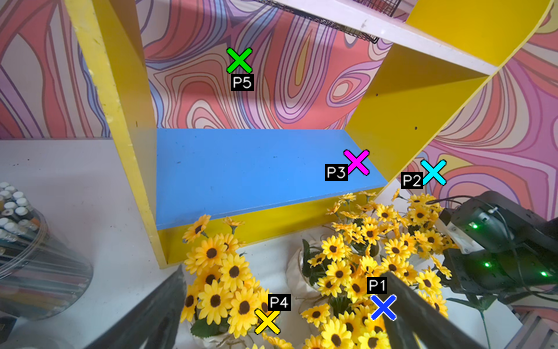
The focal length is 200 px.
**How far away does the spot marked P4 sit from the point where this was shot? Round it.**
around 24 cm

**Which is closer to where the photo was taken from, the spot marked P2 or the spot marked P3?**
the spot marked P3

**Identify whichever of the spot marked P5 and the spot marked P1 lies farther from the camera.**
the spot marked P5

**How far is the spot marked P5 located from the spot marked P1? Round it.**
around 58 cm

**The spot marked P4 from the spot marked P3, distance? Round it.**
around 39 cm

